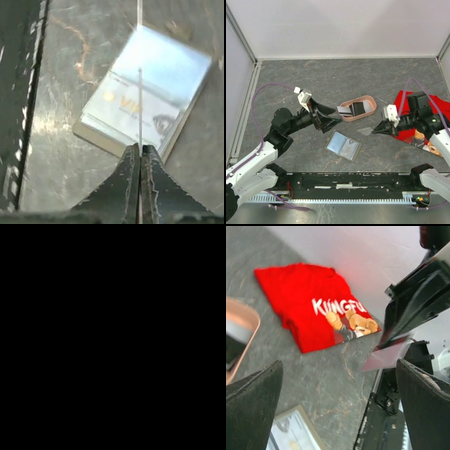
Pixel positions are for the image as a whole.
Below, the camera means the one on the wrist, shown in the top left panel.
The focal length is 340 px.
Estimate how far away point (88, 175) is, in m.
0.350
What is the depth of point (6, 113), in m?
0.366
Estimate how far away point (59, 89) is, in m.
0.379
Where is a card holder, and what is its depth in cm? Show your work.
Location: (170, 73)
Endpoints: (114, 153), (171, 39)
Apparent size = sqrt((171 - 114)**2 + (153 - 39)**2) = 127 px
Real size ~ 14.4 cm
Distance from the camera = focal length * real size / apparent size = 340 * 14.4 / 127 = 38.6 cm
